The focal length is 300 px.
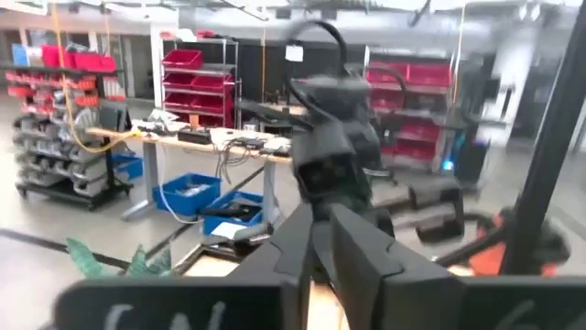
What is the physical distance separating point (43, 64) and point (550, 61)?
5408 millimetres

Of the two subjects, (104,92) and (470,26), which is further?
(470,26)

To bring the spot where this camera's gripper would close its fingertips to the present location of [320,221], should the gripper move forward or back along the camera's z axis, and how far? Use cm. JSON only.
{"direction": "forward", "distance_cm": 13.1}

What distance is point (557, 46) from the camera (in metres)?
3.642

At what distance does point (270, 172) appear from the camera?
2.322m

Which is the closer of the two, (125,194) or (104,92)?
(104,92)

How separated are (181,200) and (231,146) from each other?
84.8 cm

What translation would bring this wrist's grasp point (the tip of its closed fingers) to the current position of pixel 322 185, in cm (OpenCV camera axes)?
(1.2, -0.5, 13.2)

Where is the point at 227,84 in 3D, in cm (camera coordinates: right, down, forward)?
(-106.6, -130.2, 465.0)

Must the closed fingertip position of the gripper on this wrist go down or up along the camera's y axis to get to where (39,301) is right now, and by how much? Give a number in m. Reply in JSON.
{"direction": "down", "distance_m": 0.743}

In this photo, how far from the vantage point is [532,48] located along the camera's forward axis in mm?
3692

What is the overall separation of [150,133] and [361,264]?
2.537 metres

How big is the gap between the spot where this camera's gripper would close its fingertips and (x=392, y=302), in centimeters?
5.6

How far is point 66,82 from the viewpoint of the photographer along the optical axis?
7.581ft

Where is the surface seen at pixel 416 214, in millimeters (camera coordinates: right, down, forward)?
(95, 36, 233)

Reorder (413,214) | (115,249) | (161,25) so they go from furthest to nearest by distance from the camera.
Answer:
1. (161,25)
2. (115,249)
3. (413,214)

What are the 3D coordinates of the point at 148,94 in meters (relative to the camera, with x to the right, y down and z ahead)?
(-2.453, -1.219, 4.933)

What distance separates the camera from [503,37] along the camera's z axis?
3.762 m

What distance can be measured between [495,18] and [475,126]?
1.416m

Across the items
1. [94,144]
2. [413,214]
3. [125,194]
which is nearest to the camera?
[413,214]

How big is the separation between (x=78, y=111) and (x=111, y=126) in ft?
0.997

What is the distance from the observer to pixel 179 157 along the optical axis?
385.6 centimetres

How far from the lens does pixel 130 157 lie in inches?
137.31

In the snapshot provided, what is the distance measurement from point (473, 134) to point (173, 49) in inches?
177.01

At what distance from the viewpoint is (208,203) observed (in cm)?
276.1

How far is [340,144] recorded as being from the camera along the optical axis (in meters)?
0.228

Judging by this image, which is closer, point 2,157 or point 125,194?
point 125,194
